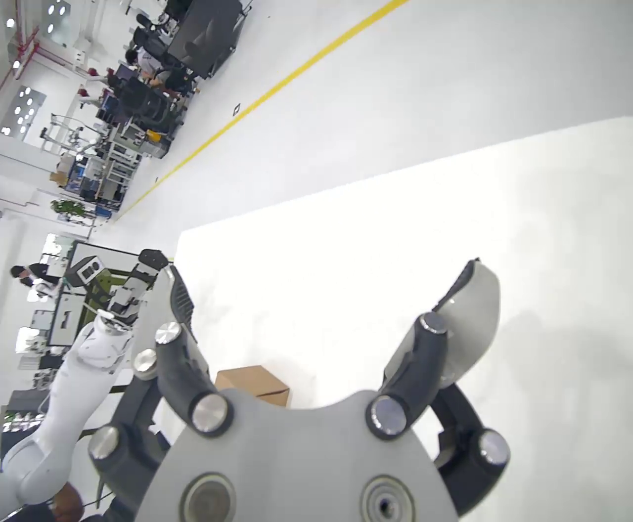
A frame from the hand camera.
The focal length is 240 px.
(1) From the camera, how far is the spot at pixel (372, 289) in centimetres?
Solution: 30.7 centimeters
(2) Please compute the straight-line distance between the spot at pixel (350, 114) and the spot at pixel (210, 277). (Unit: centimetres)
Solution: 118.1 centimeters
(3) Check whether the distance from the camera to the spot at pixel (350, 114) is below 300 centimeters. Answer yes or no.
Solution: yes
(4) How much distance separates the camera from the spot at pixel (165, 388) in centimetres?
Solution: 6.2 centimeters
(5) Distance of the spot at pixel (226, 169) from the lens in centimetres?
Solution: 221.6 centimeters
